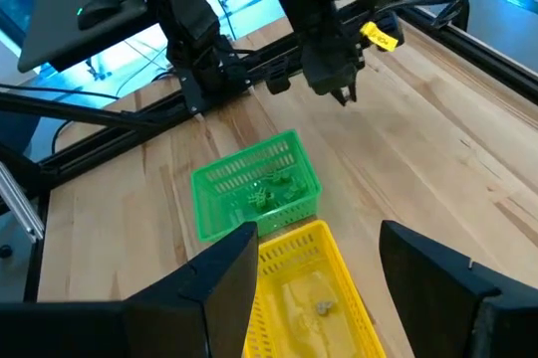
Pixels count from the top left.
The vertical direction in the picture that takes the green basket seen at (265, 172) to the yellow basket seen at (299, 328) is down.
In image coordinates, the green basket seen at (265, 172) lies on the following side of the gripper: left.
